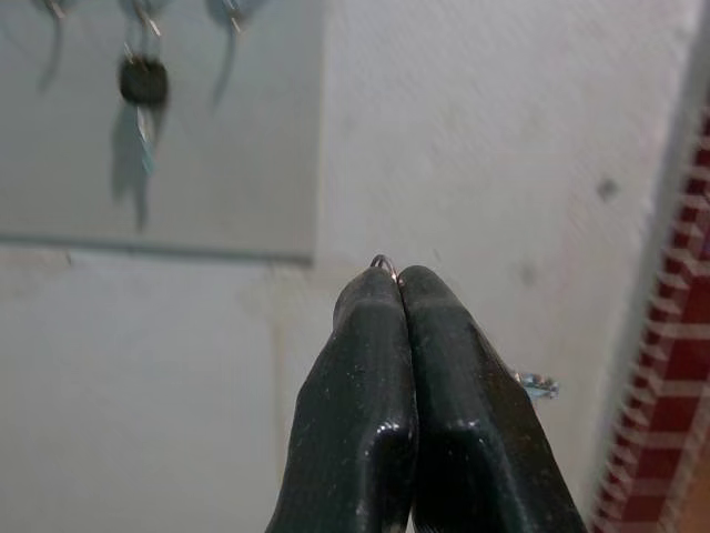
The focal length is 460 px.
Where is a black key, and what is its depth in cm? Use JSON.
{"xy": [144, 74], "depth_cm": 32.4}
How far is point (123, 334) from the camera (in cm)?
40.1
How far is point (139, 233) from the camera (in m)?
0.367
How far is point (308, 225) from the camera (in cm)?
36.3
